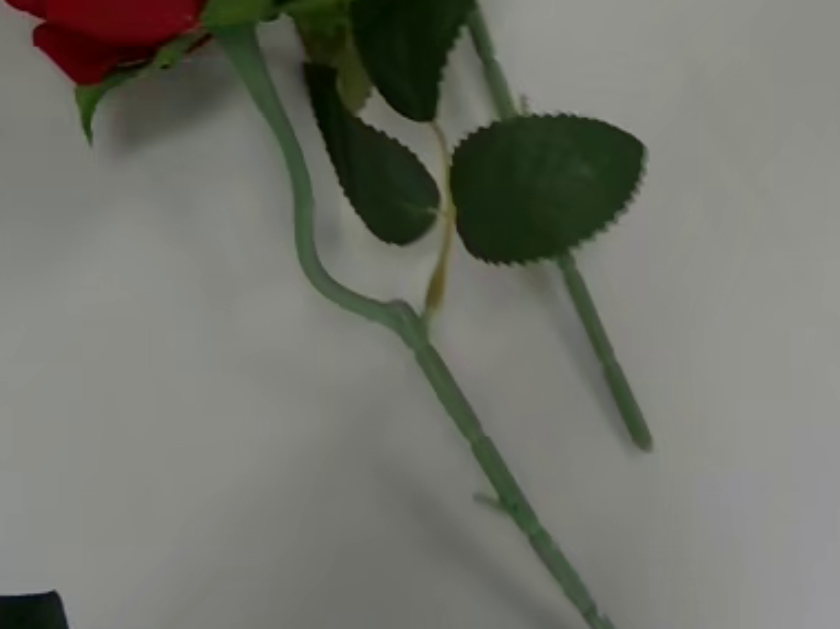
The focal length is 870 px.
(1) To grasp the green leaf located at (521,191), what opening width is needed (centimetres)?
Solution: Probably around 4.1 centimetres.
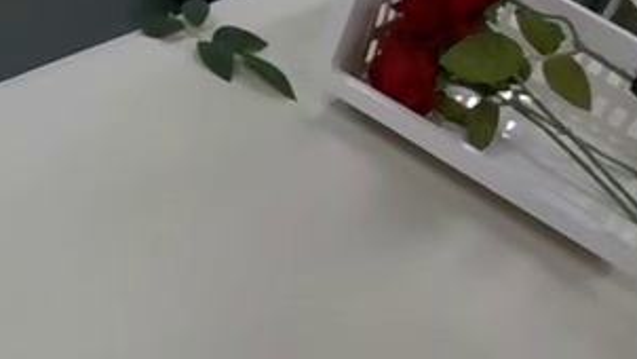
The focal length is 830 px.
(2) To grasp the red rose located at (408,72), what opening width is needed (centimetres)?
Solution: Probably around 6.1 centimetres.
